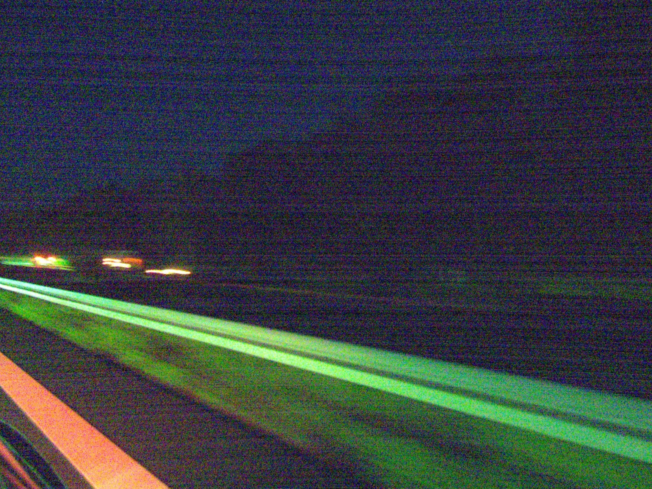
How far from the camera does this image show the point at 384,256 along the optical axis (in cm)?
3124

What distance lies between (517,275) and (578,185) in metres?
5.86

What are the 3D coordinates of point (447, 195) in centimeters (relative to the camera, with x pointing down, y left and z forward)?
(-325, -831, 2741)

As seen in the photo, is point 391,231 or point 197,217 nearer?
point 391,231

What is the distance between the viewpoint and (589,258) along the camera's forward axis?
72.0 ft

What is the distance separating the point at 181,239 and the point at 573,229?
45.5 meters

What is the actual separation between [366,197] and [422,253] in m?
6.41

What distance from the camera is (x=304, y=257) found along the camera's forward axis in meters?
37.0

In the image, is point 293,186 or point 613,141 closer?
point 613,141

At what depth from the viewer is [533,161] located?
24.4m

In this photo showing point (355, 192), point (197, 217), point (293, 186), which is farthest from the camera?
point (197, 217)

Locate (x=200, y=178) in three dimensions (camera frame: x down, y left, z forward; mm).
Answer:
(-8765, 17031, 56018)

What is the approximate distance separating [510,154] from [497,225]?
18.2 ft

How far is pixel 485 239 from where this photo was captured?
2621 centimetres

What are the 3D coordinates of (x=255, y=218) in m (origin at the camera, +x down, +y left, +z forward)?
(-2.65, 7.31, 42.55)

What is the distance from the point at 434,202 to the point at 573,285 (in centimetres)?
1166

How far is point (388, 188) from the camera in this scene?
1268 inches

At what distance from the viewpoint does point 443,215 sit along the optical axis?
28.4 meters

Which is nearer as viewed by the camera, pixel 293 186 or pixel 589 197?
pixel 589 197

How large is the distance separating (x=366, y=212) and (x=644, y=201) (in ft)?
58.3

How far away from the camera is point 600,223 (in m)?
21.9

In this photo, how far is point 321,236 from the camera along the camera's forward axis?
3673cm

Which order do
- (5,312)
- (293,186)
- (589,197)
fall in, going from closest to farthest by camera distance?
1. (5,312)
2. (589,197)
3. (293,186)
